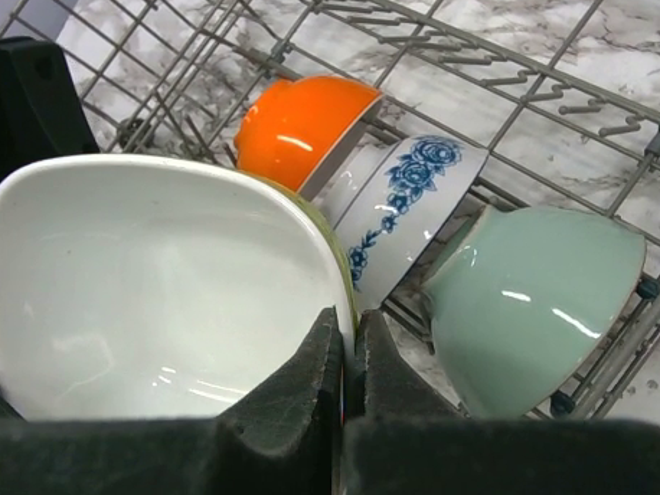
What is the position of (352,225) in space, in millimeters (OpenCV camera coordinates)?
(12, -11, 283)

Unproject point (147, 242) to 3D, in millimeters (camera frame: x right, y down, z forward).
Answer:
(-52, -1, 167)

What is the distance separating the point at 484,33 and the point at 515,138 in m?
0.100

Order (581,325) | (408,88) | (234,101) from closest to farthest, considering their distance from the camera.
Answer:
(581,325) → (408,88) → (234,101)

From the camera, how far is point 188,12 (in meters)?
0.623

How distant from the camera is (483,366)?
237mm

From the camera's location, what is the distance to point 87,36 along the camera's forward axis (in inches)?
27.46

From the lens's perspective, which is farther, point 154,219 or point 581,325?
point 581,325

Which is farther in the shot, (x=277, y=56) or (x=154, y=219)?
(x=277, y=56)

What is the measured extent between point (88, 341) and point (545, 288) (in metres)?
0.166

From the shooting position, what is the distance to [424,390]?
0.090 metres

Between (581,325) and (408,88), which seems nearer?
(581,325)

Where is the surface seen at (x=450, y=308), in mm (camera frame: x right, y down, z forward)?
(54, 28, 252)

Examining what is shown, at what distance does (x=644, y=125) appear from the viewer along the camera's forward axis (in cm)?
35.7

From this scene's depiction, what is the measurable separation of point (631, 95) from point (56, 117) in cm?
34.6

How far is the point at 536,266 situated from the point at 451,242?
0.045 meters

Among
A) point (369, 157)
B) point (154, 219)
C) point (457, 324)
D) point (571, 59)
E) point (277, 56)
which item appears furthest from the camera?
point (277, 56)

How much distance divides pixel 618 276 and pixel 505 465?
21.2 cm

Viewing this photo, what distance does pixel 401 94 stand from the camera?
45.6 centimetres

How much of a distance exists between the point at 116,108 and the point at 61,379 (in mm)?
516

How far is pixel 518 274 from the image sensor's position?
9.09 inches

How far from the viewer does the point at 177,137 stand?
0.561 metres

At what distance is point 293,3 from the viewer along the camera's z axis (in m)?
0.551
